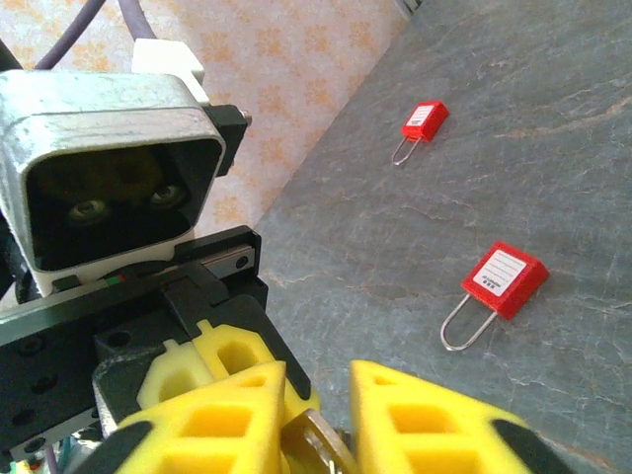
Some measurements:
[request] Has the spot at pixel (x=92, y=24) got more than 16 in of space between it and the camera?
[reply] yep
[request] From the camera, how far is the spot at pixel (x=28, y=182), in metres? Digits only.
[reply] 0.069
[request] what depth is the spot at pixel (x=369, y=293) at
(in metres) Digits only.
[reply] 0.387
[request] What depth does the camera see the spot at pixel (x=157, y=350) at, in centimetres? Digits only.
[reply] 10.6
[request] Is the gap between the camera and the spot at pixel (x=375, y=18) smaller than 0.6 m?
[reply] nope
